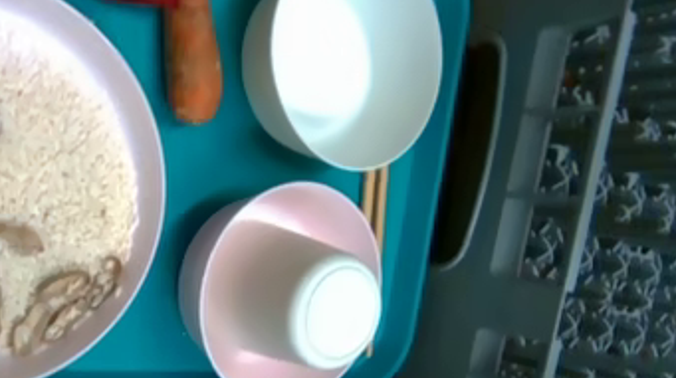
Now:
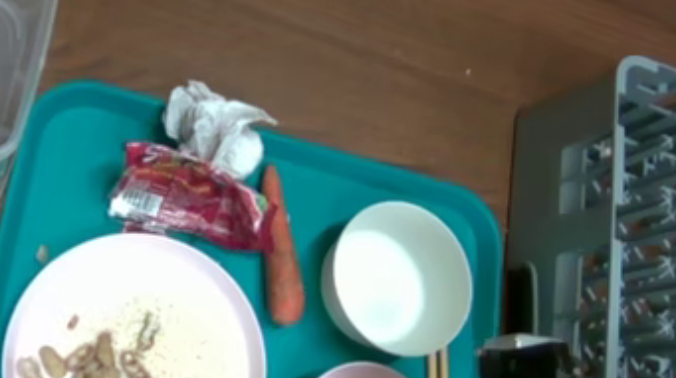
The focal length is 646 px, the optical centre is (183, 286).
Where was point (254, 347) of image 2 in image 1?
[149, 160]
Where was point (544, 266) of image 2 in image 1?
[519, 44]
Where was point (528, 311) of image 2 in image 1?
[485, 101]
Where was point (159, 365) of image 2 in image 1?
[4, 189]
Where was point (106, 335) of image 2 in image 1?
out of view
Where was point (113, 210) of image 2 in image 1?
out of view
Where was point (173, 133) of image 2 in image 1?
out of view
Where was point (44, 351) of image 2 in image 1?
out of view
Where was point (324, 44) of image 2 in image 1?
out of view
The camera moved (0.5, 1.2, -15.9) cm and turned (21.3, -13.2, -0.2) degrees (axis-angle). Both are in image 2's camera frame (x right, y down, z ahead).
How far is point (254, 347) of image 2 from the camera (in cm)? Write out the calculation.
Match in image 1: (149, 160)
Lens distortion: small
With the camera's turn undone = (149, 160) rotated by (-21.3, 13.2, 0.2) degrees = (301, 404)
Shift in y = 404 - 347 = 57 px
Pixels from centre = 404 - 286 = 118 px
Depth = (focal length · move down - pixels from centre · move ahead) / shift = (646 · 1.2 - 118 · (-15.9)) / 57 = (775.2 - (-1876.2)) / 57 = 2651.4 / 57 = 46.5 cm
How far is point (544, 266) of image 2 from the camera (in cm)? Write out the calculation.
Match in image 1: (519, 44)
Lens distortion: small
With the camera's turn undone = (519, 44) rotated by (-21.3, 13.2, 0.2) degrees = (704, 280)
Shift in x = 704 - 544 = 160 px
Pixels from centre = 704 - 183 = 521 px
Depth = (focal length · move right - pixels from centre · move ahead) / shift = (646 · 0.5 - 521 · (-15.9)) / 160 = (323 - (-8283.9)) / 160 = 8606.9 / 160 = 53.8 cm
